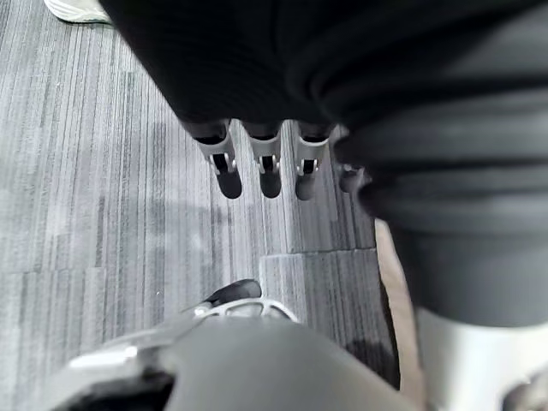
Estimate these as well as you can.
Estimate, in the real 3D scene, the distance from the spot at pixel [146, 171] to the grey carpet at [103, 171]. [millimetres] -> It comes to 82 mm.
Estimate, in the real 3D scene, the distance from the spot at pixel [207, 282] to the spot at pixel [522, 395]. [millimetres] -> It comes to 495 mm.
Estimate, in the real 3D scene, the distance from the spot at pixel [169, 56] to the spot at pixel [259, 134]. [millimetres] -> It comes to 74 mm.
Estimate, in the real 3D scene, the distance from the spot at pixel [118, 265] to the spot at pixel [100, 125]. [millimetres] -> It comes to 289 mm.
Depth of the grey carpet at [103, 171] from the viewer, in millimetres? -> Maybe 517 mm.
